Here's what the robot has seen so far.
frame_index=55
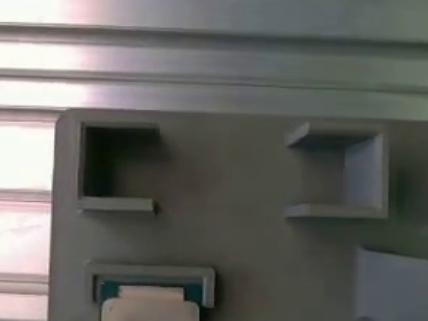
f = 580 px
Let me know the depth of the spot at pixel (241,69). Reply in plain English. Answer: Looks like 11.2 inches.
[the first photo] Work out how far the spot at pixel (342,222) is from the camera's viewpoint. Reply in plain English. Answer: The spot at pixel (342,222) sits about 10.8 inches away.
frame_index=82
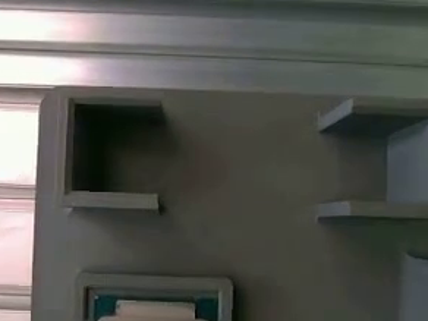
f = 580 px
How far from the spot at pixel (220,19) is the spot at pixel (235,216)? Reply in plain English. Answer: About 3.1 inches.
